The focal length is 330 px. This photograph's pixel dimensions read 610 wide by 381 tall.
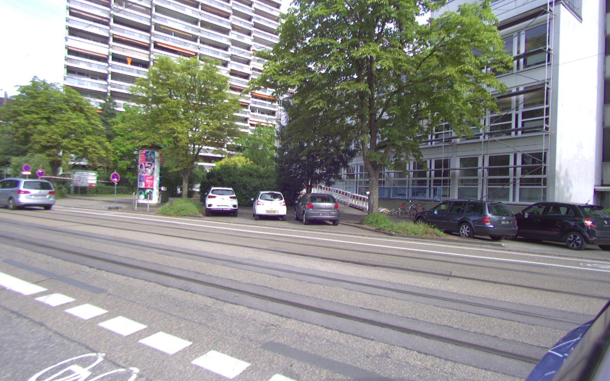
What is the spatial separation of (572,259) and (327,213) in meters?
8.65

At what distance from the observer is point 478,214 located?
12.0 metres

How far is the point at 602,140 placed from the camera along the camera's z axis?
2157cm

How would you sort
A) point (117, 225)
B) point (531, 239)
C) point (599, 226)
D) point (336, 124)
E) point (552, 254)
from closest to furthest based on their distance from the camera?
point (552, 254)
point (599, 226)
point (117, 225)
point (531, 239)
point (336, 124)

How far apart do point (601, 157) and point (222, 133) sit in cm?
2417

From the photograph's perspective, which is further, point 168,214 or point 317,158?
point 317,158

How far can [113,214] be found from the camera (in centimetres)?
1779

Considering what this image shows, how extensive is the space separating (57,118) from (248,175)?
58.3 feet

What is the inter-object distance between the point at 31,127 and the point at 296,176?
937 inches

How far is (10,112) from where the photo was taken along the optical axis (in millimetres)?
27431

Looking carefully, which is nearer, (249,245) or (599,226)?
(249,245)

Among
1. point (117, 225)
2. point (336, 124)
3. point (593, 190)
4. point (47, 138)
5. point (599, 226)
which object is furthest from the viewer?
point (47, 138)

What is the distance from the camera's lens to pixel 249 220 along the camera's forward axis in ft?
54.7

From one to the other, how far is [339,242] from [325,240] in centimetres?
48

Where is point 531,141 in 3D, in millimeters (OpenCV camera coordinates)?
(12639, -2664, 18598)

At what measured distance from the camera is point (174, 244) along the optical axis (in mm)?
8330

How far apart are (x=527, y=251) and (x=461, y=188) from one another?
1279cm

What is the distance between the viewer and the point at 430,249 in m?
9.34

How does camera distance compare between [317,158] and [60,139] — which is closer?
[317,158]

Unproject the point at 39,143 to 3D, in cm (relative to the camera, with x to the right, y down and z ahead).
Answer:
(-2536, -436, 3059)

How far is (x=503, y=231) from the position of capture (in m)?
11.5

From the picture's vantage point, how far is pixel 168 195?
2929cm

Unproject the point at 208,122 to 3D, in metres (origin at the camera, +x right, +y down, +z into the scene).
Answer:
(-5.70, -3.89, 19.14)
